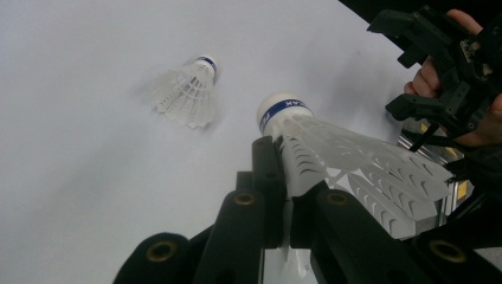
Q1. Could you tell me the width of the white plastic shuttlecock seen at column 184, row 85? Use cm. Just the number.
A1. 6.3

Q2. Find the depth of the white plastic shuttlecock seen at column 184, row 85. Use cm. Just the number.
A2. 27.6

